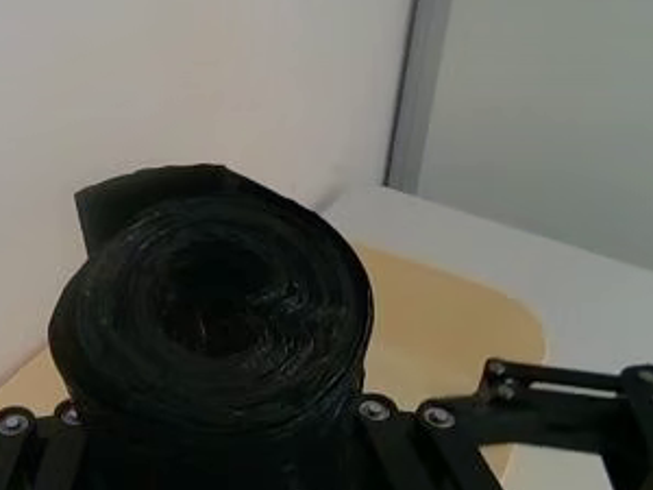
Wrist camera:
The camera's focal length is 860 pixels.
how far is the point at (55, 177) from the point at (92, 353) in real life
I need it in cm.
=> 36.7 cm.
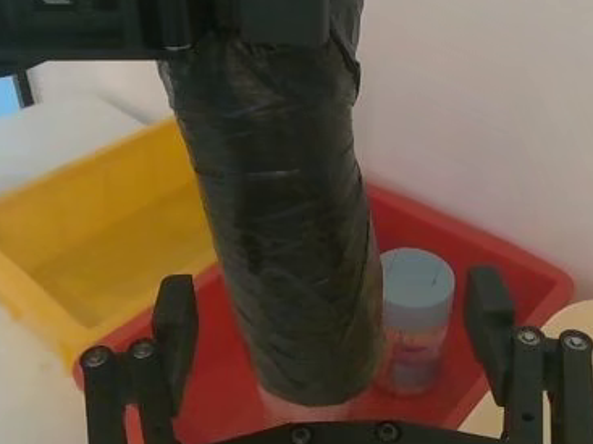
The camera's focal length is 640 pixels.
how far is the point at (115, 267) from the point at (336, 275) in real life
I need it in cm.
=> 37.1 cm.
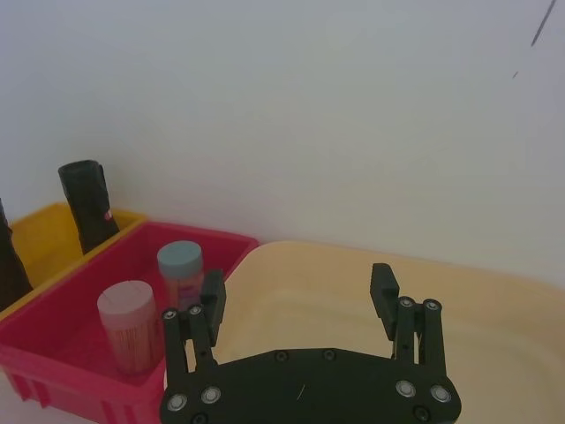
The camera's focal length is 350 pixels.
how far is the point at (383, 94) from the point at (512, 336) in real life
I need it in cm.
=> 30.3 cm.
